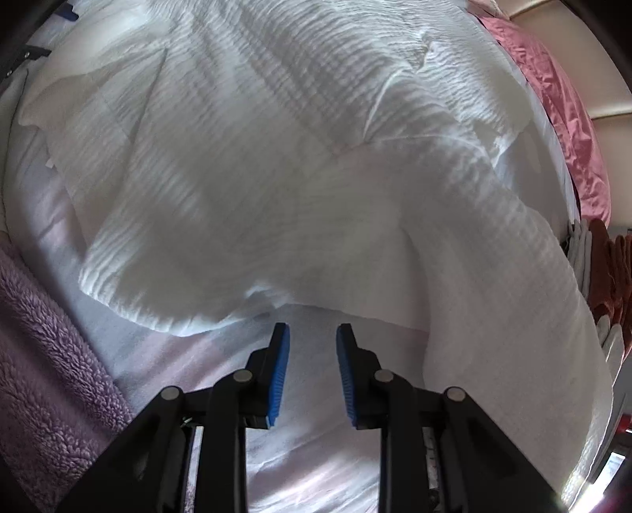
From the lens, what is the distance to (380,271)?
14.5 cm

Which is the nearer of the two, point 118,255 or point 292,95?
point 118,255

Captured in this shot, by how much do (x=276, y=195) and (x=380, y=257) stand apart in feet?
0.239

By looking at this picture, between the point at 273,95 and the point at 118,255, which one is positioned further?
the point at 273,95

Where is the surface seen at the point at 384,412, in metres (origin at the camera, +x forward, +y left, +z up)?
(0.061, -0.022, -0.045)

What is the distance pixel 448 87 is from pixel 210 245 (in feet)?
0.884

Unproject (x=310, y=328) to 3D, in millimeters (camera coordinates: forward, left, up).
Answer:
(142, 2, -38)

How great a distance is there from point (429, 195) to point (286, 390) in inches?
6.31

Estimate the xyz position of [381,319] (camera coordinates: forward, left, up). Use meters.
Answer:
(0.151, -0.045, -0.036)

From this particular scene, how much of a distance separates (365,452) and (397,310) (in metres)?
0.133

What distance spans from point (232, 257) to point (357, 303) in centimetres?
7.9

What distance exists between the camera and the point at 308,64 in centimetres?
13.5

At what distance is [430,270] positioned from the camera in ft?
0.475

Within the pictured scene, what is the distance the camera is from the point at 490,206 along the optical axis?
137mm

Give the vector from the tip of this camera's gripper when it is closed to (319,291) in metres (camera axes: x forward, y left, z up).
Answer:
(0.013, -0.003, 0.021)

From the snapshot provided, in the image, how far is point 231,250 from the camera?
12.9 cm

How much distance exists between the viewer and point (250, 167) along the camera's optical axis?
0.424 feet

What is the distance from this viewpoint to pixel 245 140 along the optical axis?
0.128 meters

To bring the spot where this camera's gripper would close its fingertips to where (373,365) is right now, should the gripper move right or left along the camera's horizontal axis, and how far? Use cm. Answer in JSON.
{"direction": "right", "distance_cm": 2.1}

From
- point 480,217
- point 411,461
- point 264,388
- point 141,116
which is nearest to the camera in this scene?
point 411,461

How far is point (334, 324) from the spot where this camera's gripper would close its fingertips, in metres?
0.021

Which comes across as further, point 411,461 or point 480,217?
point 480,217

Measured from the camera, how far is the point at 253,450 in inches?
5.32

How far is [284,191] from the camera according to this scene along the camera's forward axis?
0.136 meters

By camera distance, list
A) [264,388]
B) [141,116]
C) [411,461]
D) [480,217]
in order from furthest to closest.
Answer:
[480,217] > [141,116] > [264,388] > [411,461]

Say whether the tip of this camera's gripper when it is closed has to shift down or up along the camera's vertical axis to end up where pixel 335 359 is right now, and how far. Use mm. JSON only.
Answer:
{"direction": "down", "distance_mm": 24}
